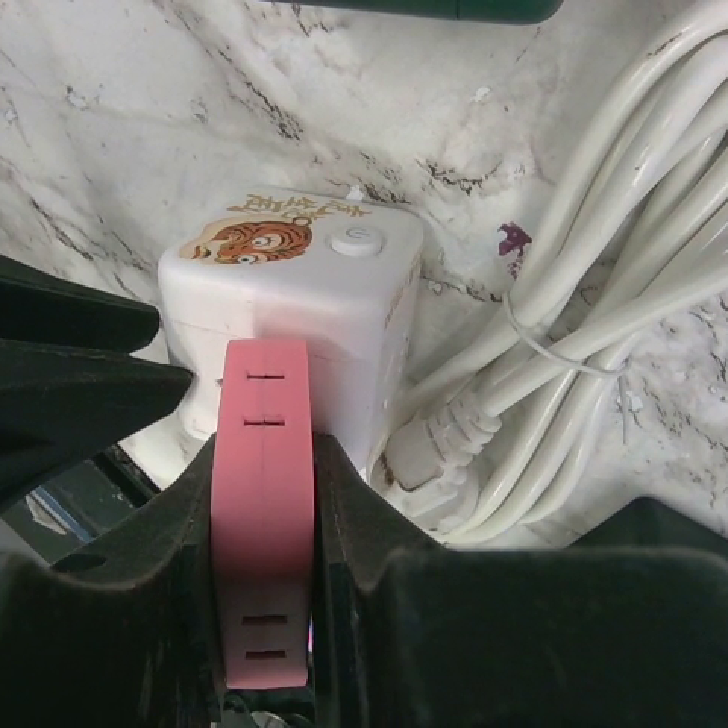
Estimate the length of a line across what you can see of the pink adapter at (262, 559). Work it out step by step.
True size ≈ 7.2 cm
Edges: (262, 338), (262, 689)
Size in pixels = 689 - 338 = 351 px
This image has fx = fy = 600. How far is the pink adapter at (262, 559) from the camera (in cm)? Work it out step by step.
Depth = focal length · true size / size in pixels = 600 · 7.2 / 351 = 12.3 cm
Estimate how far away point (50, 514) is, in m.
0.355
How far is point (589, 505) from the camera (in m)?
0.204
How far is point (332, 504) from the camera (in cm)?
9.7
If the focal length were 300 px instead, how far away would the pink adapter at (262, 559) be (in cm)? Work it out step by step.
Depth = focal length · true size / size in pixels = 300 · 7.2 / 351 = 6.2 cm
